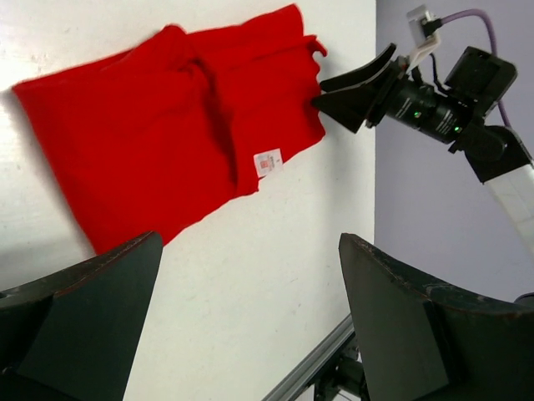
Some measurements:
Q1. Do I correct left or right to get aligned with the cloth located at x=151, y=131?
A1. Left.

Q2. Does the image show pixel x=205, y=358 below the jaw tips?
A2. Yes.

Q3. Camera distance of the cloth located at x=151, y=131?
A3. 0.254 m.

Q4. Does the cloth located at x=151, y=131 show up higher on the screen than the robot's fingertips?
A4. Yes.

